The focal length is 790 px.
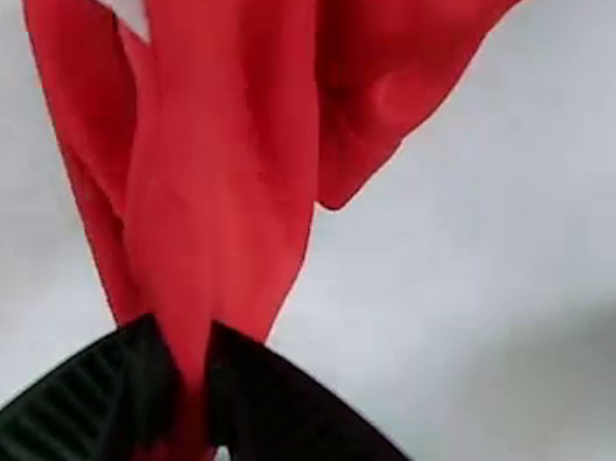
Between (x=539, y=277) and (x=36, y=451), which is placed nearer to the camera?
(x=36, y=451)

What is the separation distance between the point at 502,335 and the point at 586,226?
0.121 ft

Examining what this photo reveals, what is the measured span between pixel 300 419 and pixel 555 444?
16.1 cm

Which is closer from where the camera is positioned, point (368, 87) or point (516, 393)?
point (368, 87)

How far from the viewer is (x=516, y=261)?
21.7cm

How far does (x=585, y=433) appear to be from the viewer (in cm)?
24.4

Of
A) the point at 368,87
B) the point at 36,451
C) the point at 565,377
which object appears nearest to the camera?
the point at 36,451

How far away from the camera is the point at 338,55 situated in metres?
0.172

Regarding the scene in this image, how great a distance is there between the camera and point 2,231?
19.5cm

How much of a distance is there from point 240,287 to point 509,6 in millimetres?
93

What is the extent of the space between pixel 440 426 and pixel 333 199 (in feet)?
0.265

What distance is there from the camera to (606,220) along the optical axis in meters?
0.215

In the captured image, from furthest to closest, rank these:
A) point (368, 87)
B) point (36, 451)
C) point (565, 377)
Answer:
point (565, 377) → point (368, 87) → point (36, 451)

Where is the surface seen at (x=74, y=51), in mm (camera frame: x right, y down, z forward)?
(-47, -36, 155)

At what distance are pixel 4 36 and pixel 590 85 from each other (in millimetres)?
139

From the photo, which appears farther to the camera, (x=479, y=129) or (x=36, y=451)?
(x=479, y=129)

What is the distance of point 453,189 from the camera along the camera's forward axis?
0.207 metres

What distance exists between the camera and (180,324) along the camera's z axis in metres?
0.132

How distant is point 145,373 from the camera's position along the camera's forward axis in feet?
0.392

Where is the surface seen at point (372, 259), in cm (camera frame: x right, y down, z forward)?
(1.7, 0.8, 21.2)

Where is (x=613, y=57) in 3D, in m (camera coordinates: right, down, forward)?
(0.072, -0.041, 0.198)

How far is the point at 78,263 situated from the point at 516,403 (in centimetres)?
13.1

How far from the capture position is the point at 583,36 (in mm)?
195
